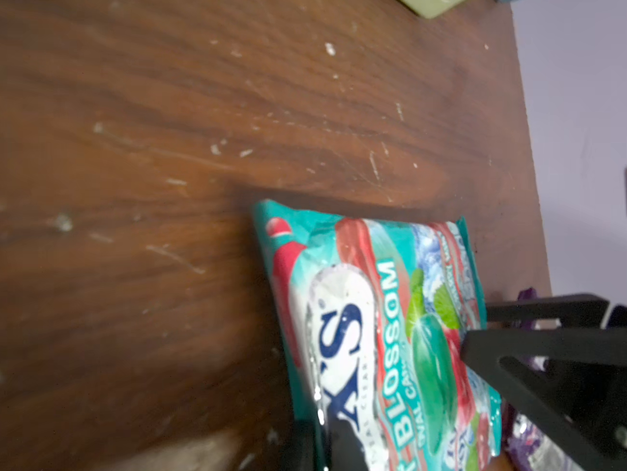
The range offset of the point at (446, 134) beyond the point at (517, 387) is 94 millimeters.
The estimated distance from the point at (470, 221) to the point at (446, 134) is 65 millimeters.
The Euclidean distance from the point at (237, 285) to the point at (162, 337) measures 24 millimeters.
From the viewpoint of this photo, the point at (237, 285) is 97 millimeters away.
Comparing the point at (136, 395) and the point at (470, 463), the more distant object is the point at (470, 463).
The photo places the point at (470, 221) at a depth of 251 millimeters.
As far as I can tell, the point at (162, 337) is 81 millimeters from the camera.
